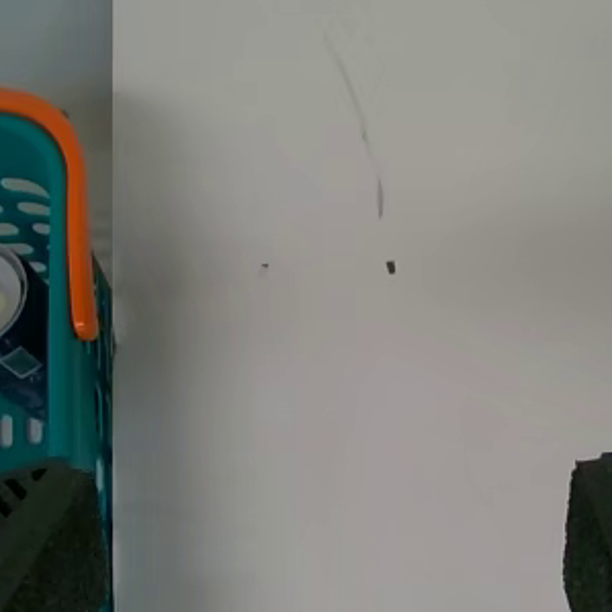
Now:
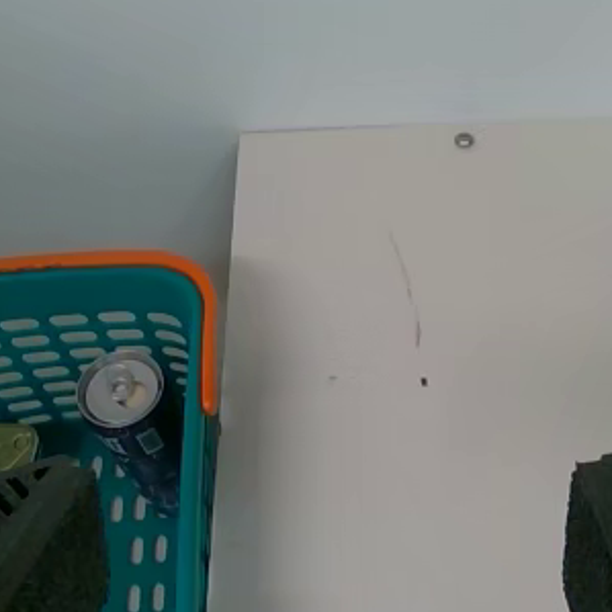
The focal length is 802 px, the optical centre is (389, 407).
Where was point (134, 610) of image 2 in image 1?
hidden
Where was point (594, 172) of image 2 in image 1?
out of view
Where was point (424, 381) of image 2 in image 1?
[391, 266]
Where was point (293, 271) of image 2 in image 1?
[202, 111]
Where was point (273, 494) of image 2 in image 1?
[191, 432]
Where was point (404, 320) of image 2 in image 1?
[358, 179]
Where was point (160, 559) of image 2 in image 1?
hidden
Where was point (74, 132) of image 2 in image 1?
out of view
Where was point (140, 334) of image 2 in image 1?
out of view
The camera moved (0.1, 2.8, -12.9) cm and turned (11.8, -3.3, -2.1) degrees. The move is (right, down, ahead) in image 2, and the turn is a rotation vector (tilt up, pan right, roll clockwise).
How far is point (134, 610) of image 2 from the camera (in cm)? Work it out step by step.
Same point in image 1: hidden, so can't triangulate
Depth ≈ 57.6 cm
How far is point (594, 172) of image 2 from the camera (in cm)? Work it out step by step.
Same point in image 1: out of view, so can't triangulate
Depth ≈ 57.6 cm
